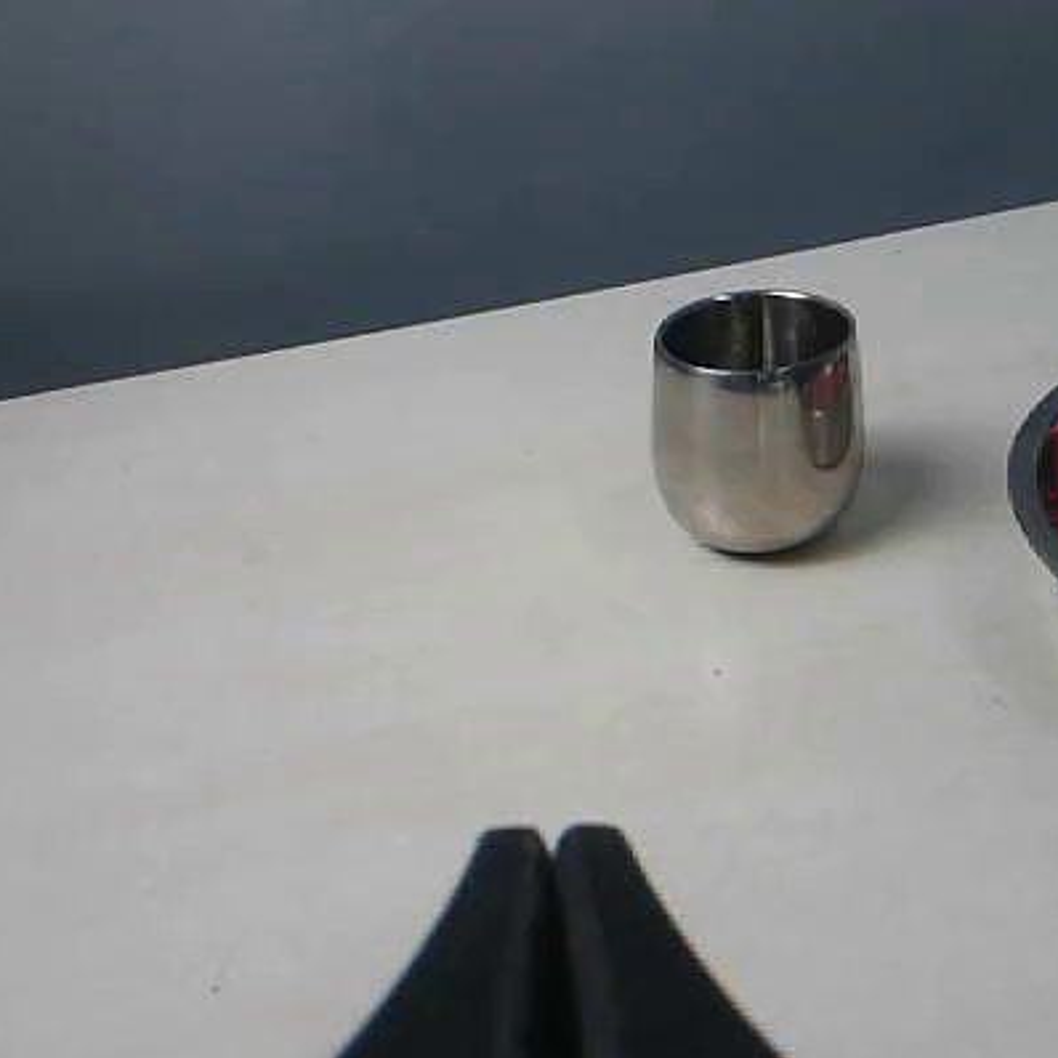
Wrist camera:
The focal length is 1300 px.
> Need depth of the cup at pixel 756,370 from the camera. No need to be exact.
485mm.
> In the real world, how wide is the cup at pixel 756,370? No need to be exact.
74mm.
